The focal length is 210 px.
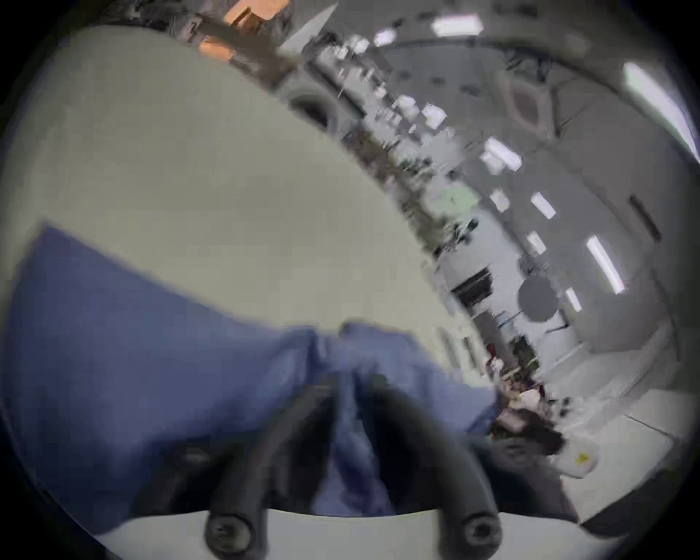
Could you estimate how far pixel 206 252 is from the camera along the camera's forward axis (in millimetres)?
123

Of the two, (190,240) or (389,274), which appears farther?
(389,274)

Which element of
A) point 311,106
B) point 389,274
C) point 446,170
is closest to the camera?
point 389,274

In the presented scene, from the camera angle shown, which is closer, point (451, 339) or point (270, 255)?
point (270, 255)

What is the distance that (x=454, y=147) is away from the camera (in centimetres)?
534.7

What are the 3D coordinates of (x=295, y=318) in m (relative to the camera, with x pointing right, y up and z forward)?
(-0.045, -0.031, 0.164)

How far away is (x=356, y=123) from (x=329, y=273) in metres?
1.46

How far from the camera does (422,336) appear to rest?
36.6cm

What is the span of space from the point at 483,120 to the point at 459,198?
11.182 feet

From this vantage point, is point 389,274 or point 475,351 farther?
point 475,351

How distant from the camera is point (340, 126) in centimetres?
119.5

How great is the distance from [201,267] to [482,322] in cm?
356.8

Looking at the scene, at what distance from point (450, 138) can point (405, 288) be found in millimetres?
7267

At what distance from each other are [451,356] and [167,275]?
54.7 centimetres

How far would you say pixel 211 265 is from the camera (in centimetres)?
12.3

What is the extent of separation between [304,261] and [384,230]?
0.38m

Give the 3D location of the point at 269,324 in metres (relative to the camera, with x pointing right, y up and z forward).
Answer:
(-0.059, -0.032, 0.143)

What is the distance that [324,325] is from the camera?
186mm

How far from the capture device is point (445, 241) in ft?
12.70

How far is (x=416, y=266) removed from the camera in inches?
25.37

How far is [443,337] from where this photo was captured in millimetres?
478

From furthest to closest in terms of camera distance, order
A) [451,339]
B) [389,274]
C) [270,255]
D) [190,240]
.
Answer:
[451,339]
[389,274]
[270,255]
[190,240]

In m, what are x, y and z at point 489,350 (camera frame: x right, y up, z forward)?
(2.021, -1.018, 2.465)
